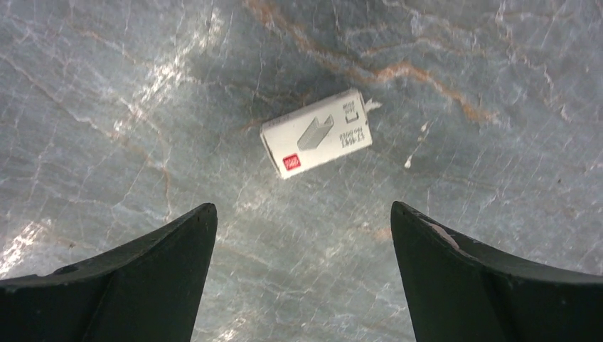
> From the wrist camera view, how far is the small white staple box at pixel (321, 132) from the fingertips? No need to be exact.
about 0.04 m
